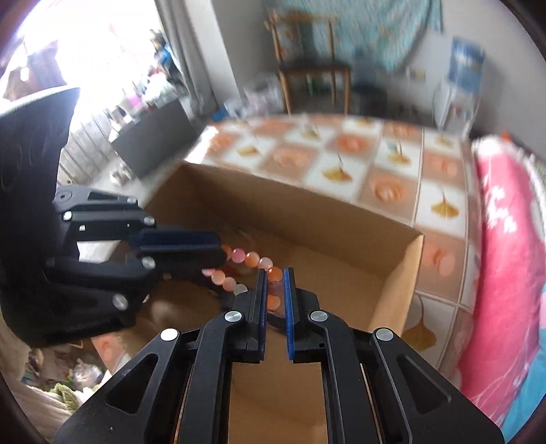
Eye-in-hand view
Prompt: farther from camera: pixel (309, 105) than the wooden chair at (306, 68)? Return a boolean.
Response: True

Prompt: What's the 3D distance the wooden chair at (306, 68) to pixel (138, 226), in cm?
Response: The wooden chair at (306, 68) and pixel (138, 226) sit about 107.9 cm from each other.

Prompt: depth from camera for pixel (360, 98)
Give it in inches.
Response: In camera coordinates, pixel (360, 98) has a depth of 38.8 in.

